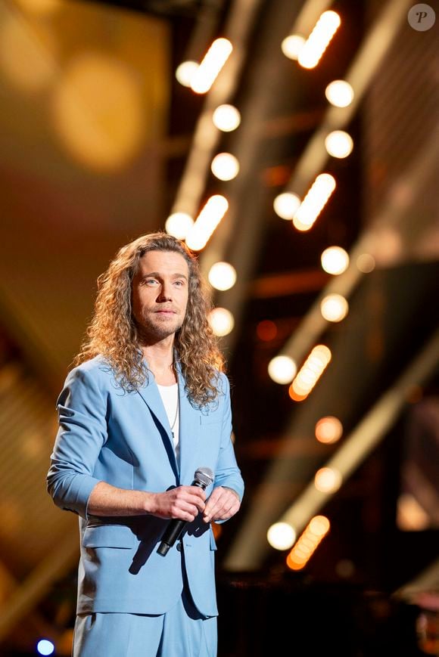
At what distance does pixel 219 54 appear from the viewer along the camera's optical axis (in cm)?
1088

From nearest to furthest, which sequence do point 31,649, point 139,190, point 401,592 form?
point 401,592 → point 31,649 → point 139,190

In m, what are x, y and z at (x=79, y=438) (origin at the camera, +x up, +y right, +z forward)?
(-0.18, -0.23, 3.30)

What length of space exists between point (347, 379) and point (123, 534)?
22.5 feet

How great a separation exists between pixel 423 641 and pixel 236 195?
166 inches

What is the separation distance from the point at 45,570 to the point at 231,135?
2599 mm

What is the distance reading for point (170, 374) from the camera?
3637 mm

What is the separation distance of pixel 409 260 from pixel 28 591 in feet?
8.23

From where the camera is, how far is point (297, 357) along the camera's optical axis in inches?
406

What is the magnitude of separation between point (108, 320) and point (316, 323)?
6667 mm

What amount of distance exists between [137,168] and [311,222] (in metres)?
1.09

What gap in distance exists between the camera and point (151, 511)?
3.13 meters

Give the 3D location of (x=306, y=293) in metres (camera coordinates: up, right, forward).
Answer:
(0.18, 0.45, 10.45)

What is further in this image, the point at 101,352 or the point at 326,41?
the point at 326,41

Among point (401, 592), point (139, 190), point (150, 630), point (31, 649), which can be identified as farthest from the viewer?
point (139, 190)

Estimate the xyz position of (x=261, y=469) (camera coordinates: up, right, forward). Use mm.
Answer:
(-738, 220, 10437)

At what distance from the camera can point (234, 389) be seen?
34.8 feet

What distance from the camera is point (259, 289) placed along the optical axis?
10805 millimetres

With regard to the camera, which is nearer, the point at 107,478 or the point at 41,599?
the point at 107,478

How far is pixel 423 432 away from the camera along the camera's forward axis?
971 centimetres

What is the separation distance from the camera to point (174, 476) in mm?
3385

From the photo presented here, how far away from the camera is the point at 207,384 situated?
363cm

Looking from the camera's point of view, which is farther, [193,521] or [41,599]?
[41,599]
